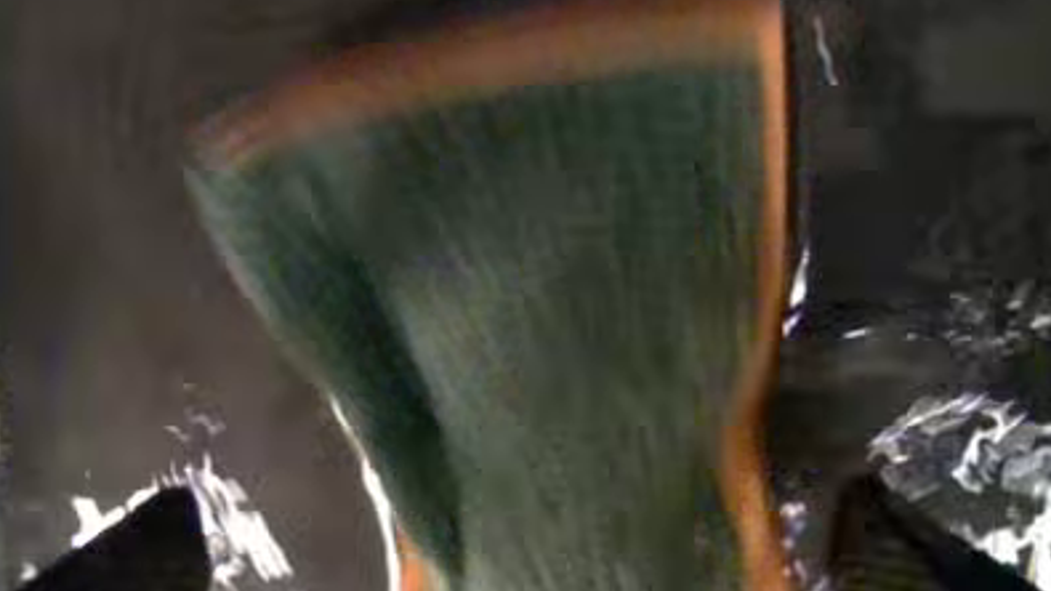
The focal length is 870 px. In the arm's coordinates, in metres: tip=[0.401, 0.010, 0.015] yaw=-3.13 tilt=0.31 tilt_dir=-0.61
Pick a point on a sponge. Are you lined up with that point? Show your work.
Sponge: pixel (552, 358)
Going straight down, the gripper lands at: (516, 532)
Offset right in the image ≈ 0.004 m
Offset up in the image ≈ 0.024 m
Image right, in the arm's axes = (cos(yaw), sin(yaw)) = (cos(-3.13), sin(-3.13)) = (-1.000, -0.012)
Image up, in the arm's axes = (-sin(yaw), cos(yaw)) = (0.012, -1.000)
Move = offset right * image right + offset up * image up = 0.004 * (-1.000, -0.012) + 0.024 * (0.012, -1.000) = (-0.004, -0.024) m
Goal = tip + move = (0.401, 0.010) + (-0.004, -0.024) = (0.397, -0.014) m
Distance to move = sqrt((-0.004)^2 + (-0.024)^2) = 0.024 m
Lined up (within 0.02 m)? 0.024 >= 0.02, so no
